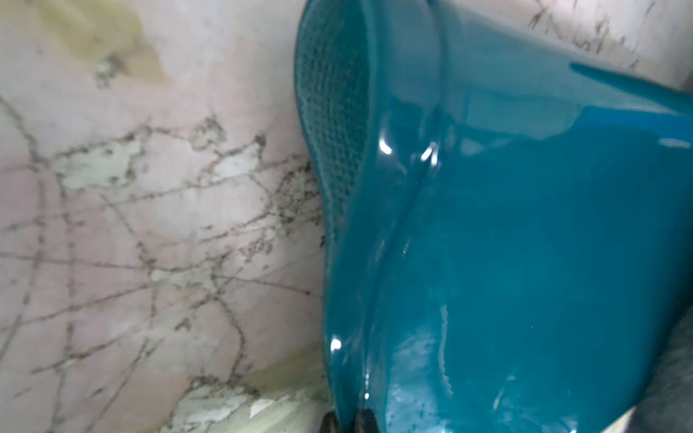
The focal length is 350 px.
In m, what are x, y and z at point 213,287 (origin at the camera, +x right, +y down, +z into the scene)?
(-0.032, 0.016, 0.085)

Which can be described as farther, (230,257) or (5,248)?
(230,257)

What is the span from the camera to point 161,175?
0.240 feet

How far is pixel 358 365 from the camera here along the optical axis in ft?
0.293

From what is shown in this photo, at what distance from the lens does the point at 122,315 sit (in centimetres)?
7.6

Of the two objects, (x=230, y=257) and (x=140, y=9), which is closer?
(x=140, y=9)

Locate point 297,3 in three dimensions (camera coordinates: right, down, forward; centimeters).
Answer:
(-1.1, -4.3, 7.8)

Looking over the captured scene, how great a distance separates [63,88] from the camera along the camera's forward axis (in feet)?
0.204

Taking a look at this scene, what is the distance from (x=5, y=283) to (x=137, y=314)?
2.3 cm

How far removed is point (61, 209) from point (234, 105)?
38 millimetres

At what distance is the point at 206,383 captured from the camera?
3.58 inches

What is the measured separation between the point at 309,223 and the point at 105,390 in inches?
2.32

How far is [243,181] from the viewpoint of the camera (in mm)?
82

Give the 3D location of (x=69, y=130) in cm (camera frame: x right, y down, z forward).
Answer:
(-5.0, -1.4, 6.4)

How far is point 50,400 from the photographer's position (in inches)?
2.89

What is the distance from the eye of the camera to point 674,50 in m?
0.167

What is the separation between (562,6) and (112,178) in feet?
0.462

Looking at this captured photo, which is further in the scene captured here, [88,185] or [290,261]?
[290,261]

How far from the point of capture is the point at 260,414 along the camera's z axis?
10.3 cm

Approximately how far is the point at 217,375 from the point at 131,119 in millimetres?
62

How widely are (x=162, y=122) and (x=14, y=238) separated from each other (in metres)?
0.033
